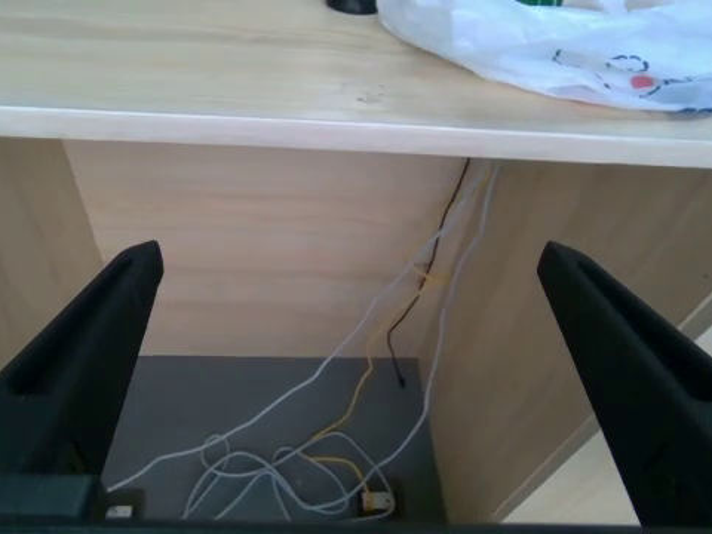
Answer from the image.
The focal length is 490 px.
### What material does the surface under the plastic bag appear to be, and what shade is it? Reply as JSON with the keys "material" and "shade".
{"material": "wood", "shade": "light"}

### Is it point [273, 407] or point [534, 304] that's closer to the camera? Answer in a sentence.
Point [273, 407] and point [534, 304] differ in depth, and the closer of them is point [534, 304].

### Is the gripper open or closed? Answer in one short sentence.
The gripper is open.

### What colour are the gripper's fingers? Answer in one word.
Black

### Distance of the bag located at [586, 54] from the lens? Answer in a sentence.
The distance from the camera to the bag located at [586, 54] is 0.301m.

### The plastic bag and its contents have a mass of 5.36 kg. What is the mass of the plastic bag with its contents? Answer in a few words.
5.36 kg

